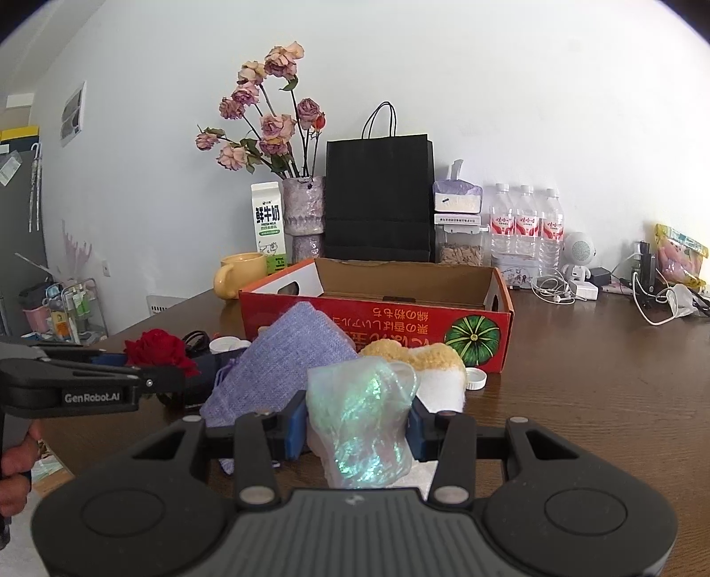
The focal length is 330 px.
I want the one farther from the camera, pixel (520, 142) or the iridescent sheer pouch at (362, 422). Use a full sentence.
Of the pair pixel (520, 142) and the iridescent sheer pouch at (362, 422), the one farther out is pixel (520, 142).
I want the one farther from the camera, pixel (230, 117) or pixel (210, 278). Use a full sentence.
Of the pair pixel (230, 117) and pixel (210, 278), the one farther out is pixel (210, 278).
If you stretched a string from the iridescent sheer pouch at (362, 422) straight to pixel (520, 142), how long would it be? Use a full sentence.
Measured point to point, the iridescent sheer pouch at (362, 422) and pixel (520, 142) are 80.3 cm apart.
